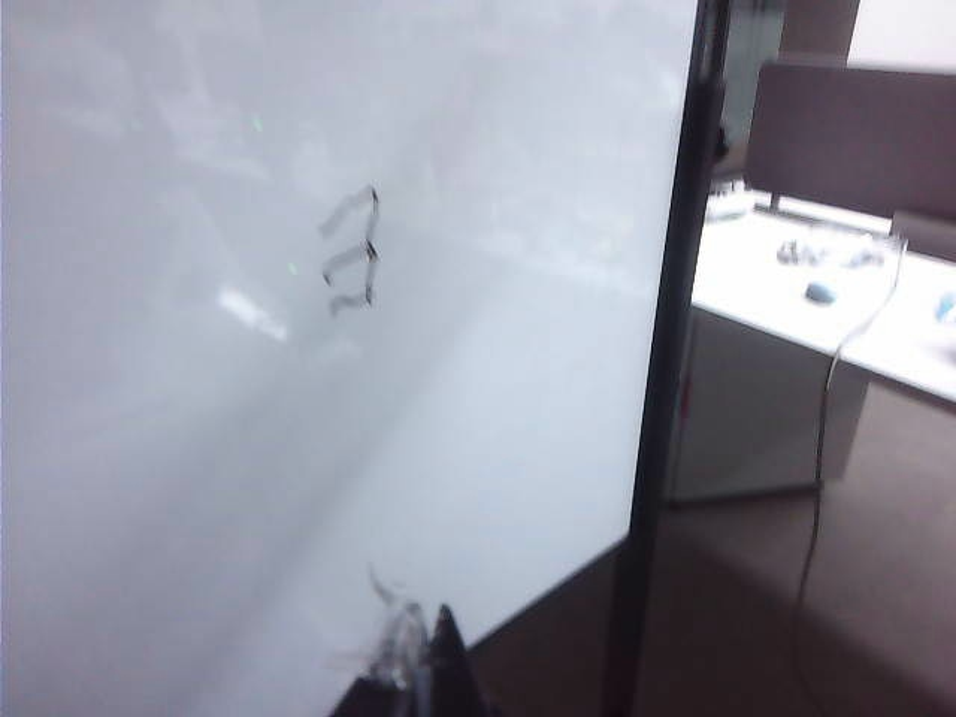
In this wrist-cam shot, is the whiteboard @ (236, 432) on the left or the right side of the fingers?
left
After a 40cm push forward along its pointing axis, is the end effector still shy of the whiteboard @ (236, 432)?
no
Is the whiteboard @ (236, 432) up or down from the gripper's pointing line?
down
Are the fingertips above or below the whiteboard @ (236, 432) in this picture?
below
